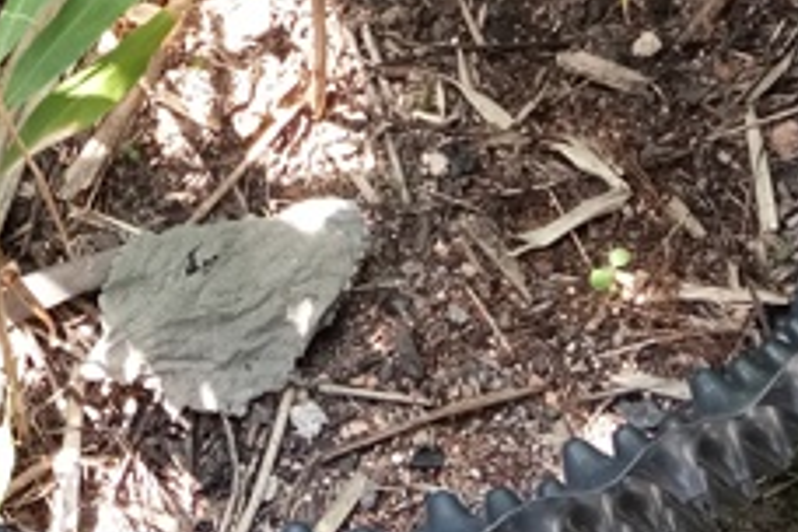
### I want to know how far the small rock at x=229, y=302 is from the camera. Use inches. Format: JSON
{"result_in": 40.6}

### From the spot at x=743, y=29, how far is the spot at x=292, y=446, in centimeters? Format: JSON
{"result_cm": 21.7}

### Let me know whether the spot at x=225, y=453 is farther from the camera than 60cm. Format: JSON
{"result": true}

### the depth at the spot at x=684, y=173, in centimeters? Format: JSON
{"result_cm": 104.9}

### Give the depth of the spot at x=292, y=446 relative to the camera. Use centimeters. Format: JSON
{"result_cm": 101.8}

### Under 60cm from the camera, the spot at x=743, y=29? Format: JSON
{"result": false}

